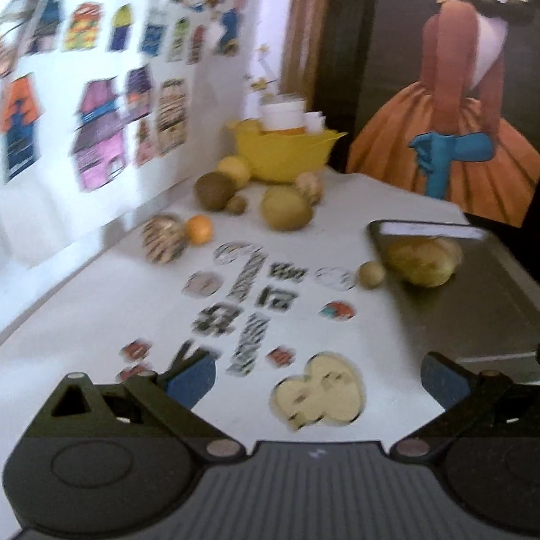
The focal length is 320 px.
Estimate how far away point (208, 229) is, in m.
0.338
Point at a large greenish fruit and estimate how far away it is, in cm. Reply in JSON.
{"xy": [286, 206], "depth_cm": 38.3}
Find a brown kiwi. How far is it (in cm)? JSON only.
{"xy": [214, 190], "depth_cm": 40.9}
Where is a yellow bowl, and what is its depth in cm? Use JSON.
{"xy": [284, 152], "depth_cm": 49.5}
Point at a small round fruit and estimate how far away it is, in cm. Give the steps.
Pixel: (371, 274)
Opposite edges: (358, 281), (384, 268)
Size in the image = √((384 − 358)² + (281 − 268)²) = 29 px
Actual size ≈ 2.8 cm
Depth = focal length × actual size ÷ size in the image = 320 × 2.8 ÷ 29 = 30.9 cm
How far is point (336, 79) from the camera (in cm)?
75.6
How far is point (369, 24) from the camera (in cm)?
65.9
